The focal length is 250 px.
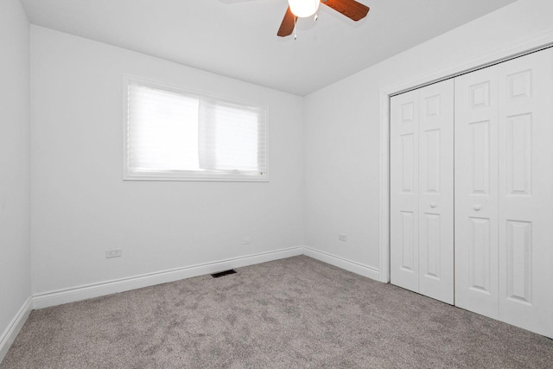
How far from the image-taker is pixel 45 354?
1703 millimetres

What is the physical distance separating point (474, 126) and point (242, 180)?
8.86 feet

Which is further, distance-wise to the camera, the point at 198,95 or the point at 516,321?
the point at 198,95

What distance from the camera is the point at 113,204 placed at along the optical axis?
106 inches

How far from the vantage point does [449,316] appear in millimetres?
2189

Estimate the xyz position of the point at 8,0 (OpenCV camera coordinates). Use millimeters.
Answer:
(-1975, -1354, 1825)

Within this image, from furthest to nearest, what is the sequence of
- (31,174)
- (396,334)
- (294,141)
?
(294,141), (31,174), (396,334)

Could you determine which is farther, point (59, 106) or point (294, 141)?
point (294, 141)

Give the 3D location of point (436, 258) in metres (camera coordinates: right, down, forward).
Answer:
(1.65, 0.76, 2.55)

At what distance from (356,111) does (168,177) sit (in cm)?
257

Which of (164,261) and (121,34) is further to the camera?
(164,261)

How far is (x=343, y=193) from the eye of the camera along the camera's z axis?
3.52 m

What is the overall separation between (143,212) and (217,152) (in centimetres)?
117

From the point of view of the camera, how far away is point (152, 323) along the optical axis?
2.08 metres

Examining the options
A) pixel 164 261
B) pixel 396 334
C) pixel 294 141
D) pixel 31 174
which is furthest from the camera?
pixel 294 141

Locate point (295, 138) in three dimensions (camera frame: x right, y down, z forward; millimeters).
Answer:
(328, -772, 4180)

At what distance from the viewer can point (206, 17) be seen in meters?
2.24

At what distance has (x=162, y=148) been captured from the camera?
9.75ft

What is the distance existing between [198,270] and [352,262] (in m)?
2.03

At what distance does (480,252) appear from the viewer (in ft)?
7.36

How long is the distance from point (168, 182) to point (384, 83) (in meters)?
2.87

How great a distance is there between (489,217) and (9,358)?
150 inches

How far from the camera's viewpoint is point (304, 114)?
4250 millimetres
